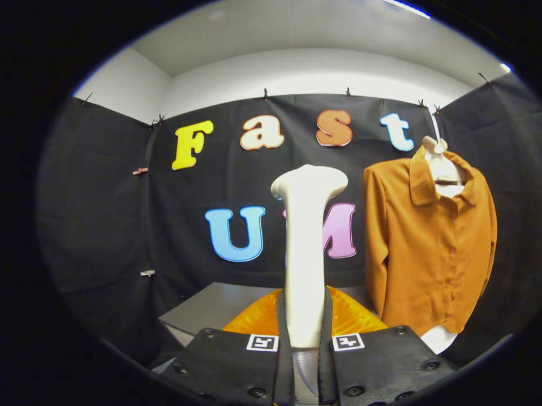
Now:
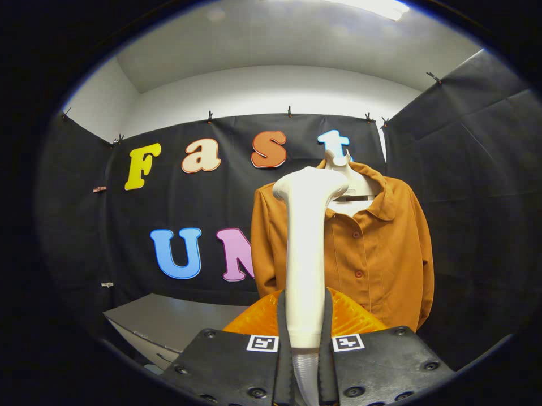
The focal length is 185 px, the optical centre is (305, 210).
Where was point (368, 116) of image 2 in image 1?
[421, 102]
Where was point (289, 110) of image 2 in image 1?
[348, 91]
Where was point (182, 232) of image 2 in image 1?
[243, 211]
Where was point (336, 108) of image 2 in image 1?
[392, 92]
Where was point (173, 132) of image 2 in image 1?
[226, 109]
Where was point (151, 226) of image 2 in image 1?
[206, 206]
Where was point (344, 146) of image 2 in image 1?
[404, 130]
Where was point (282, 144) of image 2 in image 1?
[347, 124]
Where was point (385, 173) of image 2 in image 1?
hidden
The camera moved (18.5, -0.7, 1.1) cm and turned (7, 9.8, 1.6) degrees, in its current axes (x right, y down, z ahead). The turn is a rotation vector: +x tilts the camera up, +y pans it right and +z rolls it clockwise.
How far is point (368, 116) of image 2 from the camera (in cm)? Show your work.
Match in image 1: (421, 102)
Lens distortion: too large to triangulate
Depth ≈ 118.6 cm
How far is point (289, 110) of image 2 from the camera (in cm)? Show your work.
Match in image 1: (348, 91)
Lens distortion: too large to triangulate
Depth ≈ 104.2 cm
